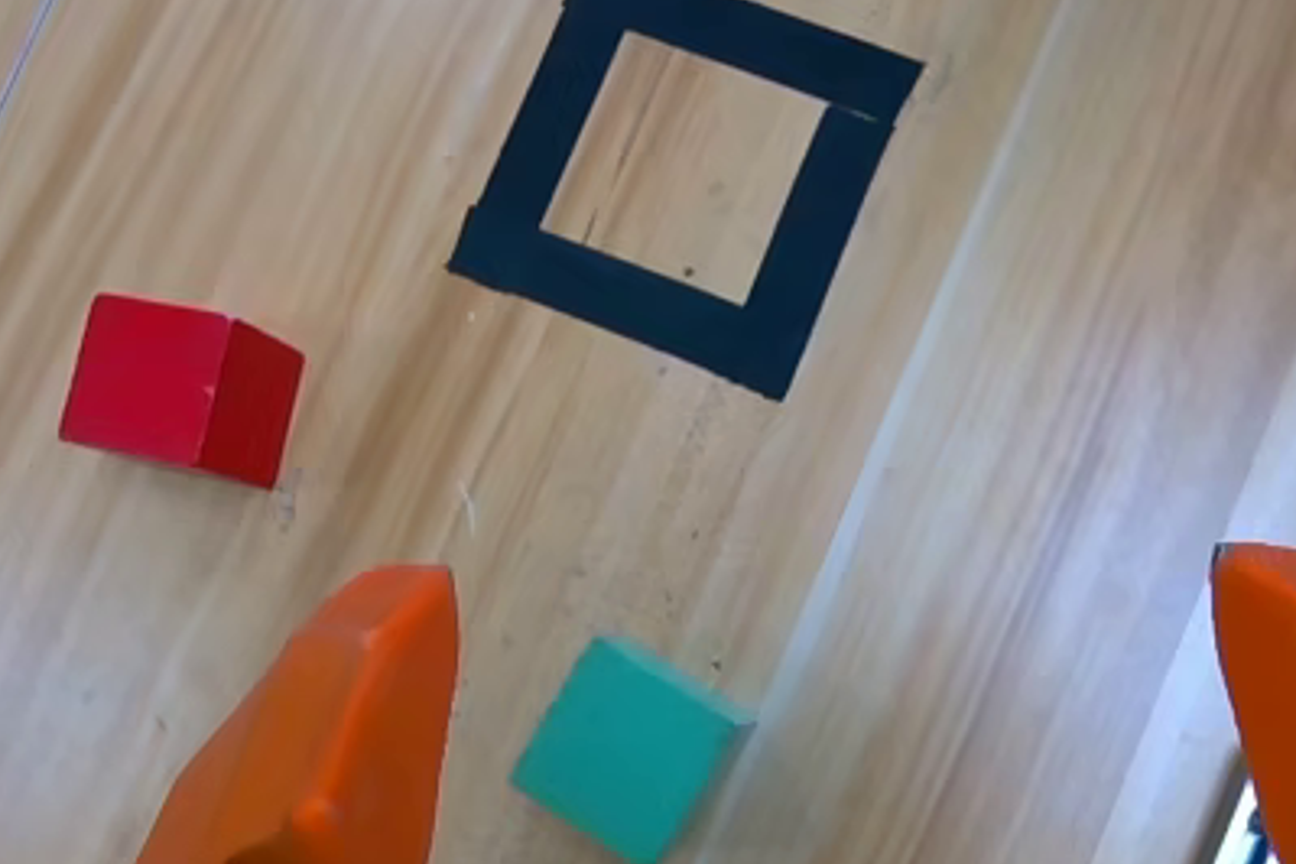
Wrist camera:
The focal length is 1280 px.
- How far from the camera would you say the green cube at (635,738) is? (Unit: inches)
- Roughly 11.7 in from the viewpoint.
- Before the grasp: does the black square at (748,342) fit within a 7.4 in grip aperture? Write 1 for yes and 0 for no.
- 1
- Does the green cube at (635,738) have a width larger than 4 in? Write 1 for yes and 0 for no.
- 0
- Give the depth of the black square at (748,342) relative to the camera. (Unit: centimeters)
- The black square at (748,342) sits about 34.6 cm away.
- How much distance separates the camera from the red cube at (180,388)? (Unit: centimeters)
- Around 32.1 cm.
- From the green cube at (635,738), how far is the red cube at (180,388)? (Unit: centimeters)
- Just about 14.6 cm.
